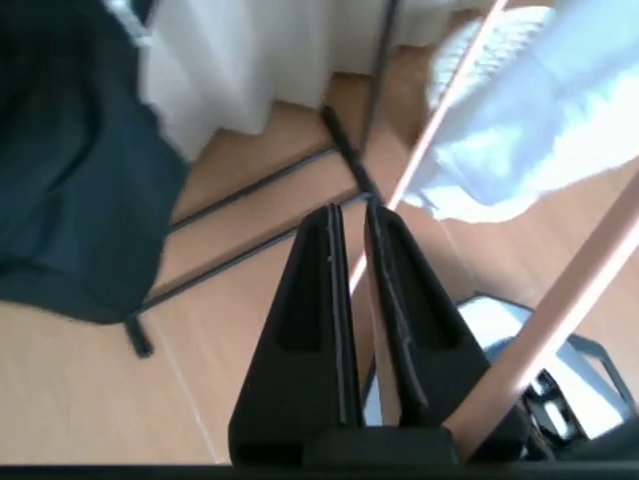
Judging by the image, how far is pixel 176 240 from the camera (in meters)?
1.245

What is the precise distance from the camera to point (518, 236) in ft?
4.074

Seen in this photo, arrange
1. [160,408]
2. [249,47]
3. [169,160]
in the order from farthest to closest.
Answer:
[160,408] → [249,47] → [169,160]

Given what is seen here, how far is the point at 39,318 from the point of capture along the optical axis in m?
1.219

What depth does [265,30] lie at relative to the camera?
94.4 centimetres

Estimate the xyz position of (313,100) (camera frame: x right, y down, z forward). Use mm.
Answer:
(-20, -401, 1257)

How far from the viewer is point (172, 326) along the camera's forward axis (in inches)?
47.95

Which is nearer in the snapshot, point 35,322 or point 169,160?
point 169,160

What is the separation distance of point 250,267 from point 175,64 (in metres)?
0.573

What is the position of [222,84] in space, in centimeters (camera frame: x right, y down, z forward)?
(-21.3, -33.9, 95.2)

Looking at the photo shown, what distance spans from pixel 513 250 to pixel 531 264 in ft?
0.213

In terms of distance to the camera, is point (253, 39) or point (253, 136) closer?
point (253, 39)

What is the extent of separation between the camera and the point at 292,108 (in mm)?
1305

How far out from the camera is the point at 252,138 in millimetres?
1292

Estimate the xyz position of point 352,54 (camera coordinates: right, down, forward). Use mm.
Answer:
(88, -520, 1220)

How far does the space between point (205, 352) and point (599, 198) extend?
120.4 centimetres

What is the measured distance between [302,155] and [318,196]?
133mm

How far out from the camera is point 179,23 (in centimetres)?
74.0

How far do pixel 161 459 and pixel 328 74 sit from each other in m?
1.162

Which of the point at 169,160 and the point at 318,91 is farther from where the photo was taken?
the point at 318,91

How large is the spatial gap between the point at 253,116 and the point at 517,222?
0.790 m

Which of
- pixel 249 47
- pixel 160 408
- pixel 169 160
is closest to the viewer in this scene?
pixel 169 160

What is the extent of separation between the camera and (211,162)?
50.48 inches
